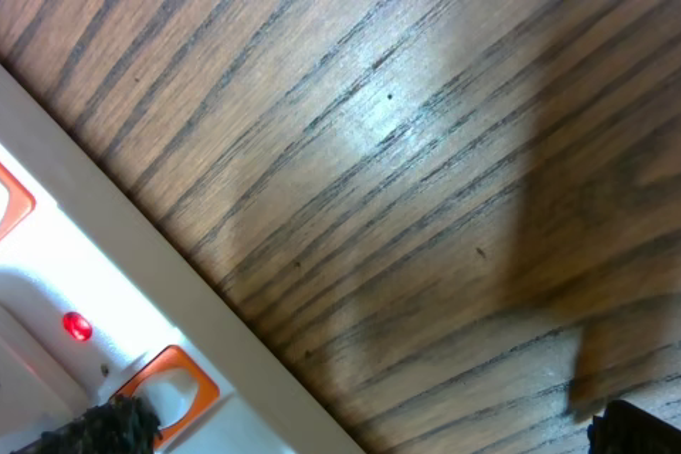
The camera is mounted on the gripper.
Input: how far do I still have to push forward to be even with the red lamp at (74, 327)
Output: Around 0.008 meters forward.
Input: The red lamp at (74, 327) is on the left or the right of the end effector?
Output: I'm going with left.
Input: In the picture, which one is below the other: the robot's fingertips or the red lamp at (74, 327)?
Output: The robot's fingertips appear below the red lamp at (74, 327) in the picture.
